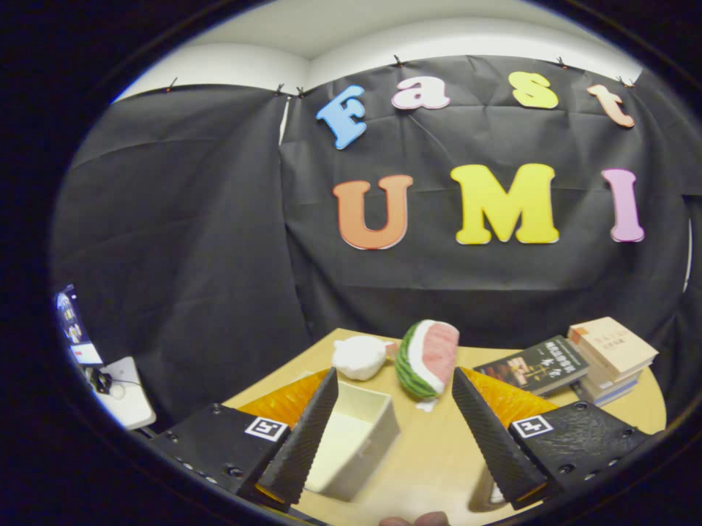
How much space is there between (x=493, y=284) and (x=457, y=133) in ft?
2.081

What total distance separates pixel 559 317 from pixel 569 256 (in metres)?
0.254

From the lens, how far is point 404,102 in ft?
2.410

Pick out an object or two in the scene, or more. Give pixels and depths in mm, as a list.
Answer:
- open-topped cream rectangular storage box [354,438]: 353 mm
- plush watermelon slice [427,357]: 477 mm
- white soft toy [360,357]: 562 mm

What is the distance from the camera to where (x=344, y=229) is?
94.2cm

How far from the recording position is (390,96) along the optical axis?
2.487ft

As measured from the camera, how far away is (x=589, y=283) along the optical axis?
475 millimetres

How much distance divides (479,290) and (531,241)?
10.32 inches

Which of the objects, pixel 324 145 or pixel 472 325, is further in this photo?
pixel 324 145

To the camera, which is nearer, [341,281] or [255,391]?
[255,391]

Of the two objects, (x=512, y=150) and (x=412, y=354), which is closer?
(x=412, y=354)

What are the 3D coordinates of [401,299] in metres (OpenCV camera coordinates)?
(0.185, 0.158, 0.851)

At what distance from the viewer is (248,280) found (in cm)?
94.5

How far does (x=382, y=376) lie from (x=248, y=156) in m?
1.130

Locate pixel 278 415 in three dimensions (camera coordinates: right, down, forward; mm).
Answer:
(-40, 81, 85)

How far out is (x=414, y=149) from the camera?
0.757 metres

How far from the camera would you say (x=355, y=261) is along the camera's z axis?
0.934 meters

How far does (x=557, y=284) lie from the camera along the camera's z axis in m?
0.547
